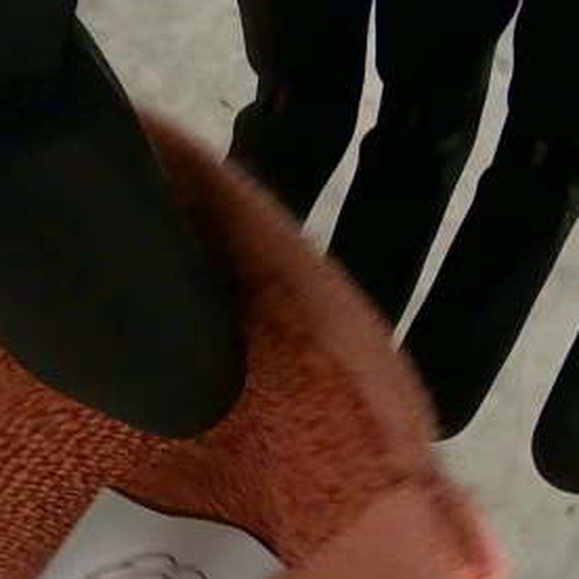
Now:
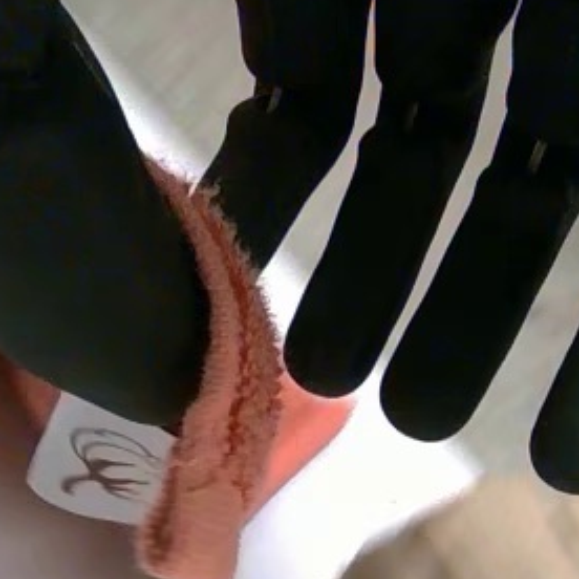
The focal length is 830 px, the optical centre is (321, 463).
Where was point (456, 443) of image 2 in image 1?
out of view
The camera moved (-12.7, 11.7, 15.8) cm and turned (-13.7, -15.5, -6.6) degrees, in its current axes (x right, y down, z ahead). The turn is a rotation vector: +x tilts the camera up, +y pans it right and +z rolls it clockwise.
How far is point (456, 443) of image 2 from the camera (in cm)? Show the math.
Same point in image 1: out of view, so can't triangulate
Depth by eye ≈ 59.3 cm
